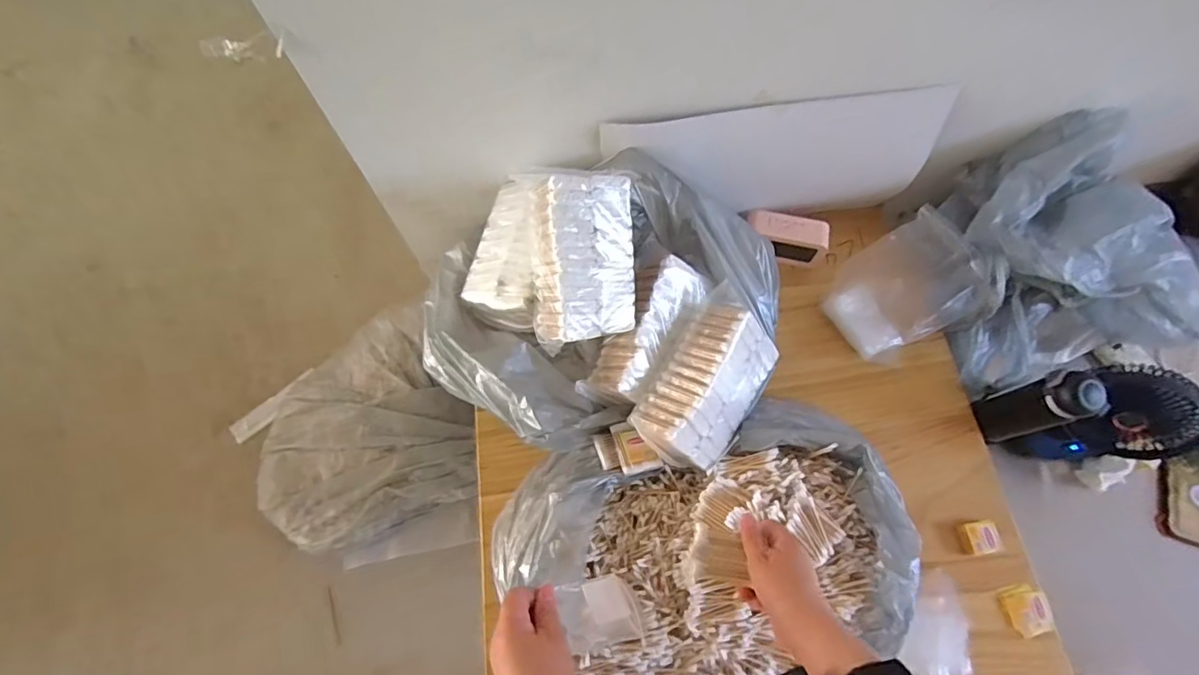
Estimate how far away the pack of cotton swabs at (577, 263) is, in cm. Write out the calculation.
Endpoints: (554, 174), (557, 352)
True size: about 23.0 cm
Size in pixels = sqrt((557 - 554)^2 + (352 - 174)^2) = 178 px
Focal length: about 540 px
Distance = focal length * true size / size in pixels = 540 * 23.0 / 178 = 69.8 cm
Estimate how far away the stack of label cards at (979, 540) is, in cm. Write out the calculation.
Endpoints: (958, 537), (1001, 537)
True size: about 6.0 cm
Size in pixels = 1001 - 958 = 43 px
Distance = focal length * true size / size in pixels = 540 * 6.0 / 43 = 75.3 cm
